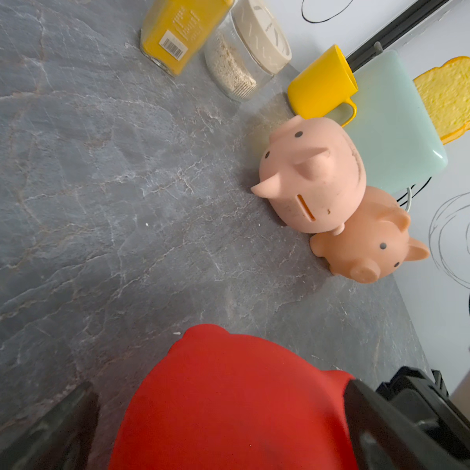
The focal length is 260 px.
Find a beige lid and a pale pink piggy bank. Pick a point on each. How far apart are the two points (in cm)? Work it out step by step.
Beige lid: pixel (258, 28), depth ~ 26.3 cm
Pale pink piggy bank: pixel (313, 178), depth ~ 24.3 cm
Offset across the image ~ 15.3 cm
Depth offset = 26.3 - 24.3 = 2.0 cm
Total distance = sqrt(offset across the image**2 + depth offset**2) = sqrt(15.3**2 + 2.0**2) = 15.4 cm
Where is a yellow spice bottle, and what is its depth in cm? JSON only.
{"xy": [180, 23], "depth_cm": 21.8}
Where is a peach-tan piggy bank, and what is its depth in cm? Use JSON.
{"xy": [373, 245], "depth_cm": 29.4}
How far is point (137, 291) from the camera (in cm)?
16.3
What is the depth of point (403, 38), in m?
0.614
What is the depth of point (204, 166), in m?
0.250
